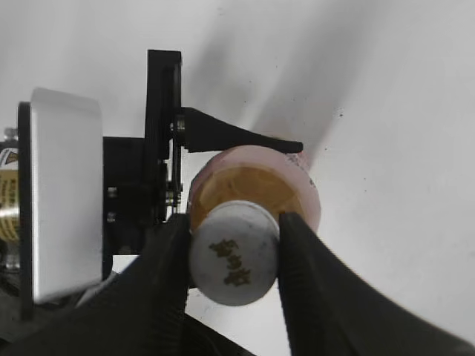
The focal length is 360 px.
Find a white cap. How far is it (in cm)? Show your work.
Position in the image: (234, 244)
Edges: (231, 305), (235, 200)
Span in pixels = √((235 − 231)² + (305 − 200)²) = 105 px
Actual span ≈ 2.8 cm
Depth = focal length × actual span ÷ span in pixels = 360 × 2.8 ÷ 105 = 9.6 cm
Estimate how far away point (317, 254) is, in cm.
9.0
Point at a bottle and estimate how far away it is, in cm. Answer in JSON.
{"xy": [249, 185], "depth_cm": 12.5}
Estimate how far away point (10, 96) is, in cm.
33.3
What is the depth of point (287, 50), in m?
0.292
